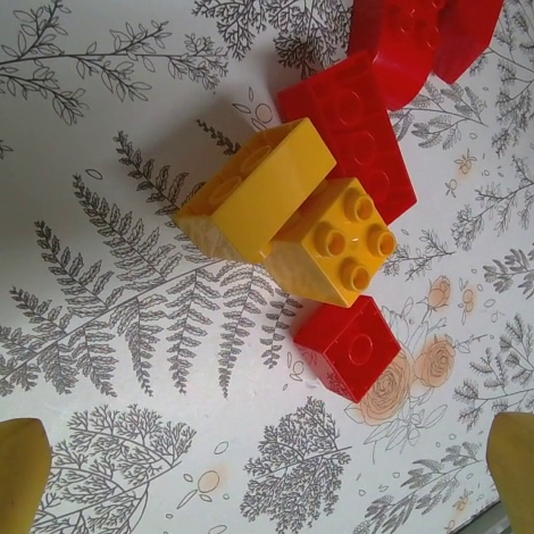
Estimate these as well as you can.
<question>Which has less clearance from the photo's bottom edge, the small red brick at (x=356, y=347) or the smooth-faced yellow brick at (x=256, y=186)?</question>
<answer>The small red brick</answer>
<question>Which arrow key, left or right, moves a cursor on this image from the smooth-faced yellow brick at (x=256, y=186) toward the small red brick at (x=356, y=347)?</question>
<answer>Right</answer>
